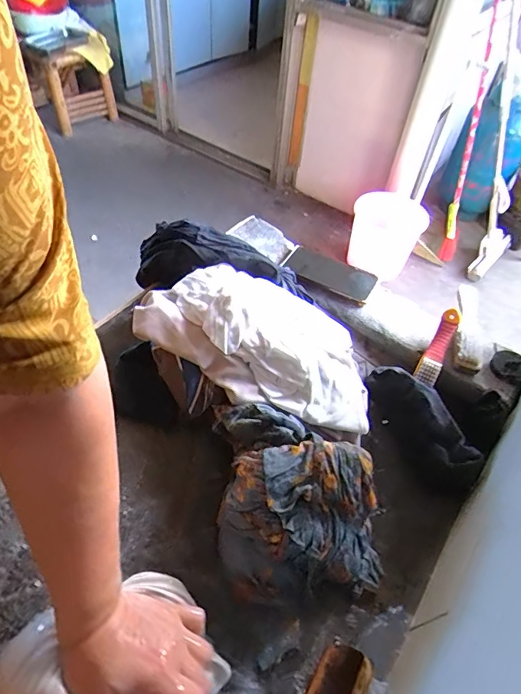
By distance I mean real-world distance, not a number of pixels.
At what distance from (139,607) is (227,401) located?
0.21 metres

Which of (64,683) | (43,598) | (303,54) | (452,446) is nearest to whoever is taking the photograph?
(64,683)

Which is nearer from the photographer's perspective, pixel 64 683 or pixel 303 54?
pixel 64 683

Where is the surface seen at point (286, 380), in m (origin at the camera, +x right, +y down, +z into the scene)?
(0.030, 0.038, 0.504)

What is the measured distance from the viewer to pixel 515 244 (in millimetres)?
2212

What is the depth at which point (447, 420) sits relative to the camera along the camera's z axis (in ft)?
1.82

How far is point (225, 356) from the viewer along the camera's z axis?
49.9 cm

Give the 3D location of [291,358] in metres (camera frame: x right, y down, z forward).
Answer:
(0.035, 0.013, 0.501)

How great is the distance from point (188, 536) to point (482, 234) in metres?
2.34

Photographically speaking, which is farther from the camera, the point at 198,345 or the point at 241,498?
the point at 198,345

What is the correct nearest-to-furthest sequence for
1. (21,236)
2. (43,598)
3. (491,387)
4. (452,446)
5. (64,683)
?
(21,236) < (64,683) < (43,598) < (452,446) < (491,387)

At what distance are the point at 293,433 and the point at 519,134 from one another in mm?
2173

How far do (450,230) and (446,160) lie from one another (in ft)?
1.16

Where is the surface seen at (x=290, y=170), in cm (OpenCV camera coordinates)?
(15.8, -92.1, 230.6)

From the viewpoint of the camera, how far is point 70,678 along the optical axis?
1.110 feet

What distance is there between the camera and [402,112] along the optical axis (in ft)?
5.42

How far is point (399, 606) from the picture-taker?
471 mm

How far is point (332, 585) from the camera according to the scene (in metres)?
0.46

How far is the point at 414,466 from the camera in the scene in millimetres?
554

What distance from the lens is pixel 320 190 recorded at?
7.511ft

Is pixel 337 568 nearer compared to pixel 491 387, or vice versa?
pixel 337 568

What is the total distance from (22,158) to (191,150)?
8.684 ft

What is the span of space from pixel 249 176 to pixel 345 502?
2.40 m
